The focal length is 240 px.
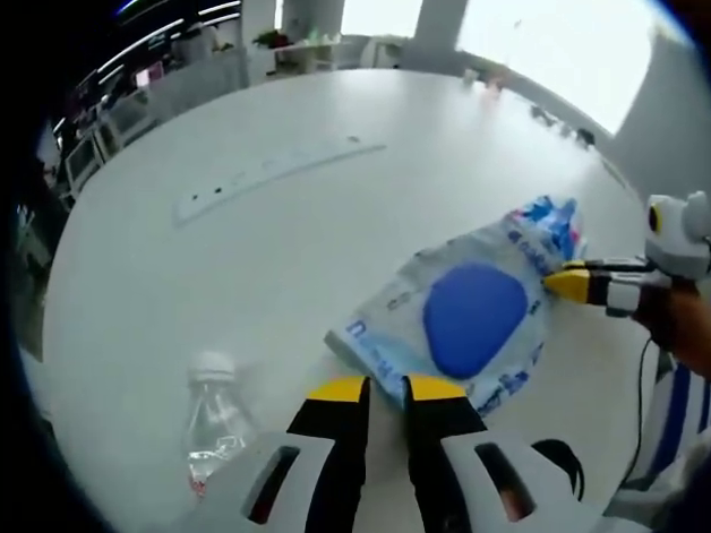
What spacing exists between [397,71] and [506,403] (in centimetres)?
105.7

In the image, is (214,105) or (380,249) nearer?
(380,249)

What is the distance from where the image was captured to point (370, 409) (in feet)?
0.451

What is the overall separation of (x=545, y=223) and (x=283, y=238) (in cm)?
28.9

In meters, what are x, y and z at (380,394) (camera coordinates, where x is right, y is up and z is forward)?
(0.015, -0.085, 0.143)

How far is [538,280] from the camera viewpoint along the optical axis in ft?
0.604

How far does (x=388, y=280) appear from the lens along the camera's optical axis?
0.192m

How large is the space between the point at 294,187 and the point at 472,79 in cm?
112.6

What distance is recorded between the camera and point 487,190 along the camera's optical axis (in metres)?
0.274

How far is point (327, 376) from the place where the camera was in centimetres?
14.9

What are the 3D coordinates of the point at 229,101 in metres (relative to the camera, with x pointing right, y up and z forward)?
(-0.360, 0.453, 0.478)

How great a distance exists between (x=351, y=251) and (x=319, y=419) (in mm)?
147

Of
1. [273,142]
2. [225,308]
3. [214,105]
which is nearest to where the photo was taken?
[225,308]

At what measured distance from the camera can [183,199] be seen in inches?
9.63

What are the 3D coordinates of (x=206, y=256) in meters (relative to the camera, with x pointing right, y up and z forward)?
(-0.143, 0.011, 0.198)

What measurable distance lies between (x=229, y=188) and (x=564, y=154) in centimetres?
83.9

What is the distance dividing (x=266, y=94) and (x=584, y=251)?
0.758 metres

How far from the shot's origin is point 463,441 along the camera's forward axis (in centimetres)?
5.4

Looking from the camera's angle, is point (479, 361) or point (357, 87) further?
point (357, 87)

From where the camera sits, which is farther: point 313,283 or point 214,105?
point 214,105

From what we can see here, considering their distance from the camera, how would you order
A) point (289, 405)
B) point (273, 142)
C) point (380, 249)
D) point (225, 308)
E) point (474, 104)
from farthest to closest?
point (474, 104) → point (273, 142) → point (380, 249) → point (225, 308) → point (289, 405)

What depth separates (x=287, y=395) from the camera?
0.460 feet

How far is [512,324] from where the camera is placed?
16.1 cm
